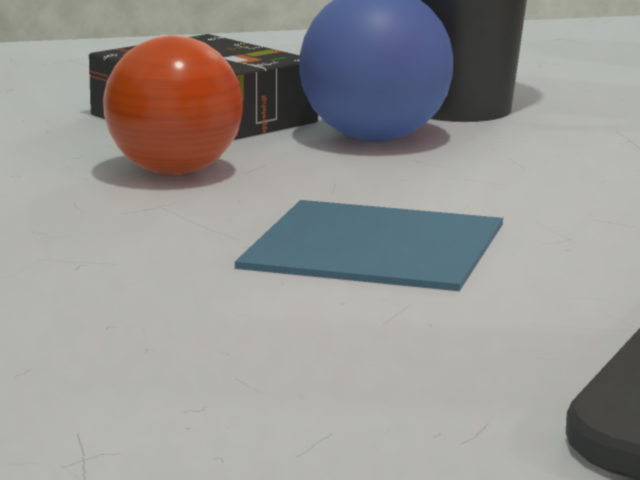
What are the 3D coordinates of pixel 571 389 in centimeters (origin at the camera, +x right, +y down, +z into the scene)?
(7.3, 4.3, 51.6)

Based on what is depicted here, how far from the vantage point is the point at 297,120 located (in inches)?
31.86

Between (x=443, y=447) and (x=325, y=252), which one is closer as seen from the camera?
(x=443, y=447)

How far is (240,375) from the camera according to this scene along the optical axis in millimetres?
524

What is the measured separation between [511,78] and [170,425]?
0.38 metres

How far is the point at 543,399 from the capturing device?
20.01 inches

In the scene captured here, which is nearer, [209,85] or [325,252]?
[325,252]

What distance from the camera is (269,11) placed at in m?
3.47

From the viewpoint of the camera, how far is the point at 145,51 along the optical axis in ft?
2.33

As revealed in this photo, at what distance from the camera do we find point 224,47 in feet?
2.73

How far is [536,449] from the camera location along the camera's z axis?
47.5cm

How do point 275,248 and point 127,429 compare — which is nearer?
point 127,429

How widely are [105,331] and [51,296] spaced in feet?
0.13

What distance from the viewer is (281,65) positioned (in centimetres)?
79.6

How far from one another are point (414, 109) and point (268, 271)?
0.17 meters

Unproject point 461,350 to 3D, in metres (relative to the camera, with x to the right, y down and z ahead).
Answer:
(0.043, 0.034, 0.545)

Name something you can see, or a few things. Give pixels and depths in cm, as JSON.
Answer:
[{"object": "ball", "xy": [376, 67], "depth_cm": 74.7}]

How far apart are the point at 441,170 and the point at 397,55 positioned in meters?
0.05
